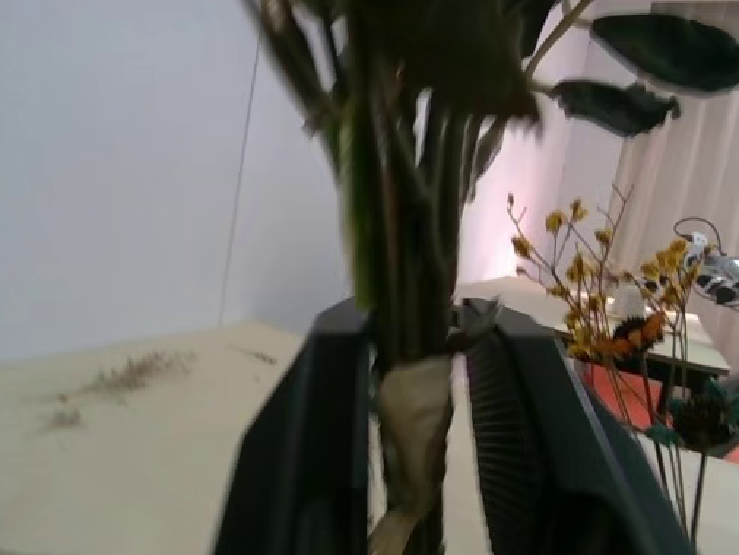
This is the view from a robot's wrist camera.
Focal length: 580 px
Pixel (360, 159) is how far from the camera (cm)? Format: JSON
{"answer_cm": 8.4}
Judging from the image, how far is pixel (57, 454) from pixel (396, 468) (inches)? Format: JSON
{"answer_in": 17.5}
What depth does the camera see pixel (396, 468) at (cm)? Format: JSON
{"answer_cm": 9.1}
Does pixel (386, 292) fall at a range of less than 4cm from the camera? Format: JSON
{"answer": false}
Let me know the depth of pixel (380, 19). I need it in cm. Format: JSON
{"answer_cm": 8.0}
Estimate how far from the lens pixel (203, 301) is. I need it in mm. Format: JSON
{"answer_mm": 791}
